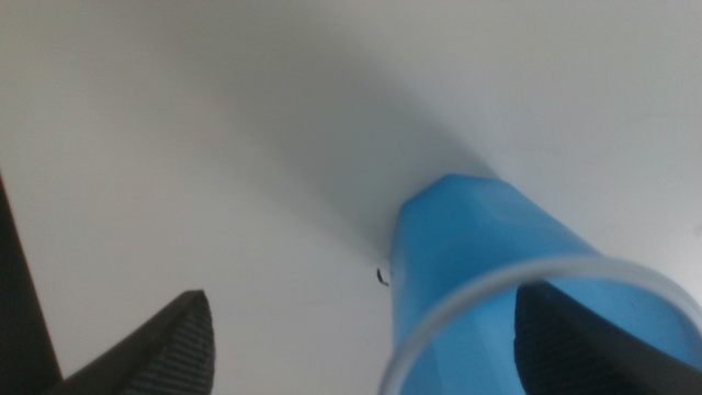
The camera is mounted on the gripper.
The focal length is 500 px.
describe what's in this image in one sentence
A blurry close-up of a blue cup with a pale rim on a whitish surface, with dark gripper fingers at the bottom edge.
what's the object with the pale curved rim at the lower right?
It looks like a blue plastic cup.
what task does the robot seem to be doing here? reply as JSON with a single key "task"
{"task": "probably reaching for or grasping a cup"}
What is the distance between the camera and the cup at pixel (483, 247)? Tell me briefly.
About 16cm from the camera.
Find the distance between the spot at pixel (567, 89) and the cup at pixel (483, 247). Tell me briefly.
Straight line: 6cm.
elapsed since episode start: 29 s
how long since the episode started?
29 s
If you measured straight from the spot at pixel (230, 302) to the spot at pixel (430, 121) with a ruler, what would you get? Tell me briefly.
They're about 9cm apart.
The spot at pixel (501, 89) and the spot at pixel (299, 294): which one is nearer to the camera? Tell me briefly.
Closer: the spot at pixel (501, 89)
